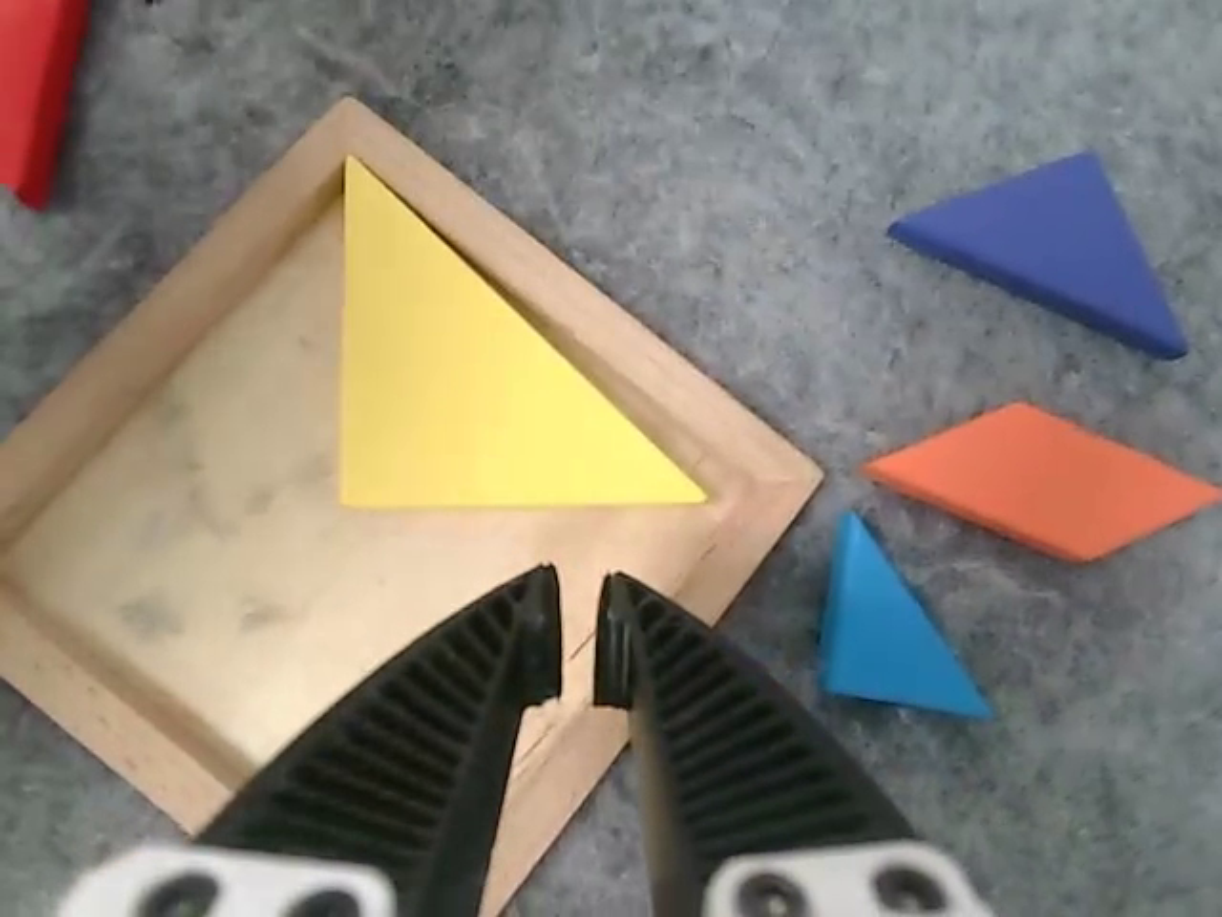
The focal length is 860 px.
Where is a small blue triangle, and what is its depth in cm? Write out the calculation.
Position in the image: (888, 619)
Edge pixels: (820, 677), (925, 608)
Apparent span = √((925 - 820)² + (677 - 608)²) = 126 px
Actual span ≈ 2.4 cm
Distance = focal length × actual span / apparent span = 860 × 2.4 / 126 = 16.4 cm
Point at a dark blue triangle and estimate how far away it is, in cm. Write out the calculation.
Position in the image: (1051, 251)
Edge pixels: (1032, 301), (1095, 158)
Apparent span = √((1095 - 1032)² + (301 - 158)²) = 156 px
Actual span ≈ 3.4 cm
Distance = focal length × actual span / apparent span = 860 × 3.4 / 156 = 18.7 cm
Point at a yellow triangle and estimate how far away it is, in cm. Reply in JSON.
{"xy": [468, 383], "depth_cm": 16.3}
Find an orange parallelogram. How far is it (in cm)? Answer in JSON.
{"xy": [1051, 480], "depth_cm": 17.2}
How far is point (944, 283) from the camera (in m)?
0.186
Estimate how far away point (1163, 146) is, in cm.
19.7
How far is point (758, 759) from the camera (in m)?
0.093
